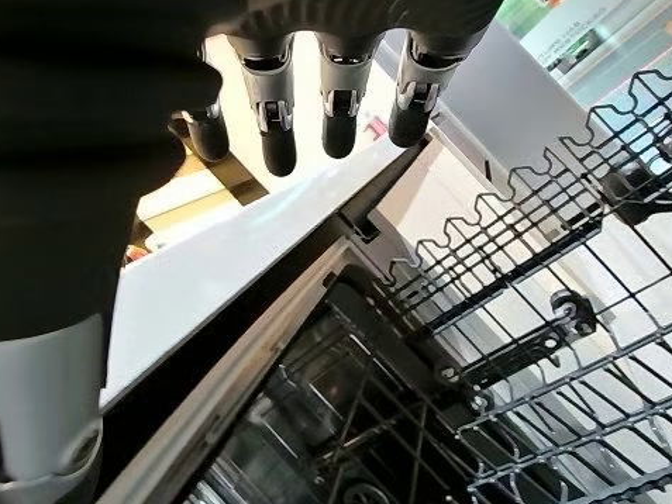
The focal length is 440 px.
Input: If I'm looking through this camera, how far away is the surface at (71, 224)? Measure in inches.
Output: The camera is 2.2 inches from the surface at (71, 224).
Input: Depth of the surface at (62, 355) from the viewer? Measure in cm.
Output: Roughly 6.1 centimetres.
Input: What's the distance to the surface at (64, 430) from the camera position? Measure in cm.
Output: Its depth is about 6.6 centimetres.
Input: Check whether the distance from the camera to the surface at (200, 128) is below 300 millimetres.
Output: yes
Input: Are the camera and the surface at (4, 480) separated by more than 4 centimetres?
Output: yes
